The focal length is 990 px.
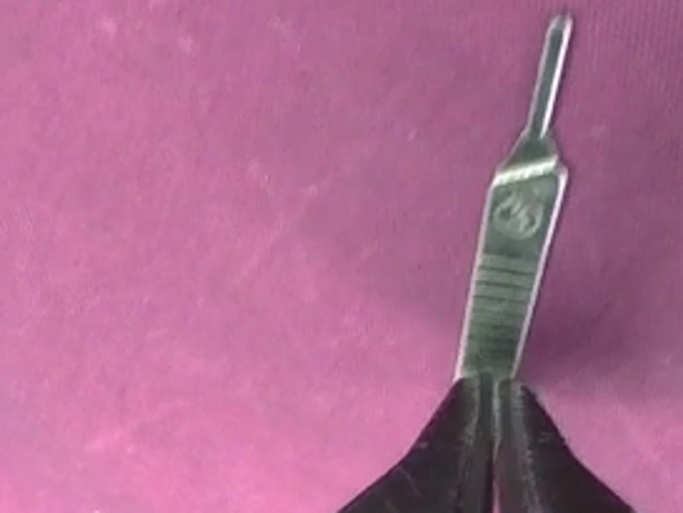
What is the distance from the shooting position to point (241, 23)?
0.114 metres

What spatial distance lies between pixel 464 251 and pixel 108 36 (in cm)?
5.1

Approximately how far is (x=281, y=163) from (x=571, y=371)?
55 millimetres

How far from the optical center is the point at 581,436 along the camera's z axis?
0.519 ft

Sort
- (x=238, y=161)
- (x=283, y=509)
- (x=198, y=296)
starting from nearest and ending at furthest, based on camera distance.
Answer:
(x=238, y=161) → (x=198, y=296) → (x=283, y=509)

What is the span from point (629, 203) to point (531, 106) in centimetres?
1.9

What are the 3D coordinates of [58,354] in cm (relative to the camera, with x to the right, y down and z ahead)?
(-4.5, 1.6, 16.7)

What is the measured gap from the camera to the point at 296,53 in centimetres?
11.6

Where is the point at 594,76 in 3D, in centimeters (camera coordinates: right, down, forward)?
(2.8, -2.0, 10.9)

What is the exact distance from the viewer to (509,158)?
120 millimetres

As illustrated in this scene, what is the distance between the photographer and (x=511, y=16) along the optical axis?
0.105m

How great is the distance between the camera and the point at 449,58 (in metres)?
0.111

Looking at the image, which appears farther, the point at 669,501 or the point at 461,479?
the point at 669,501

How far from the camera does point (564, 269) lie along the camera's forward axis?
0.131 metres

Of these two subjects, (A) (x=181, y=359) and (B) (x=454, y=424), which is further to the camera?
(A) (x=181, y=359)

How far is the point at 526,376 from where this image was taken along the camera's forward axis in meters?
0.150

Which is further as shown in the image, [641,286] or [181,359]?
[181,359]

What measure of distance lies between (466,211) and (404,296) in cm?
2.0

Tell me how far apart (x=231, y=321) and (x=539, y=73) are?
0.066m

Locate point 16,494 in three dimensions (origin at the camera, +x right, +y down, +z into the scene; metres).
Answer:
(-0.064, 0.047, 0.206)

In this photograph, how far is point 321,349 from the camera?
0.505 feet

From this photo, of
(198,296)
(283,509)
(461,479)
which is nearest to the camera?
(461,479)

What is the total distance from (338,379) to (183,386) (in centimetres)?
2.7
